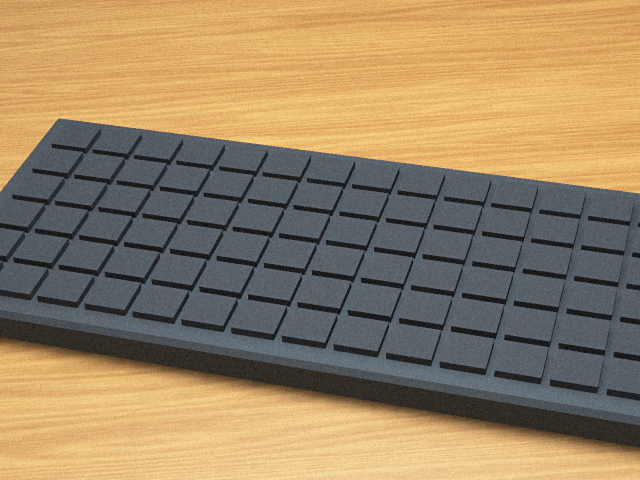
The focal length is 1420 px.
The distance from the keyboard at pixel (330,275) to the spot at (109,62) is twenty-two centimetres.
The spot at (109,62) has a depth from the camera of sixty-nine centimetres.
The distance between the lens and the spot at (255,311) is fifty-one centimetres.
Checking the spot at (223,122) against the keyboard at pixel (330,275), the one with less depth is the keyboard at pixel (330,275).
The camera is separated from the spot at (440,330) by fifty centimetres.
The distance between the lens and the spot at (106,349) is fifty-two centimetres.
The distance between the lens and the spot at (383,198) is fifty-six centimetres.
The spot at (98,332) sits fifty-one centimetres from the camera.
